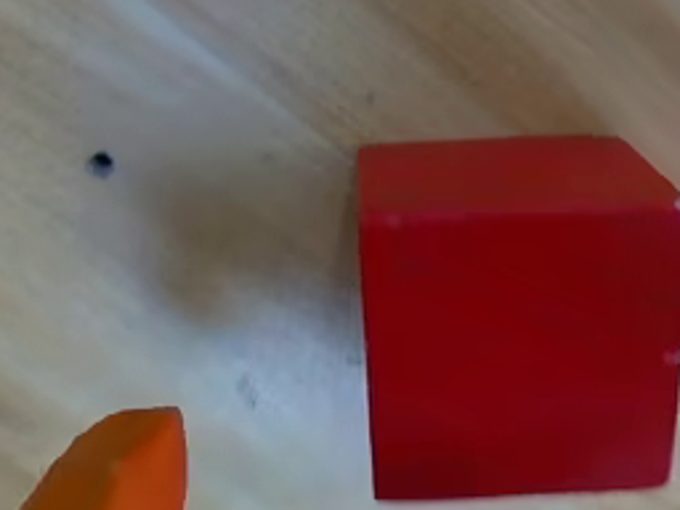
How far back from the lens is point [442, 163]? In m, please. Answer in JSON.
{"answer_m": 0.148}
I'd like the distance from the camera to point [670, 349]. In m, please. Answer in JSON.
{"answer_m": 0.128}
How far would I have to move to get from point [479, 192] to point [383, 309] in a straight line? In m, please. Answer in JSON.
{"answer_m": 0.019}
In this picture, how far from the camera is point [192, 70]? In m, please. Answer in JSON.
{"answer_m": 0.159}
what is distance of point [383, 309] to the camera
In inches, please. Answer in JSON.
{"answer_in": 5.0}
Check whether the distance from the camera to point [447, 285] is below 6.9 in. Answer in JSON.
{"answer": true}
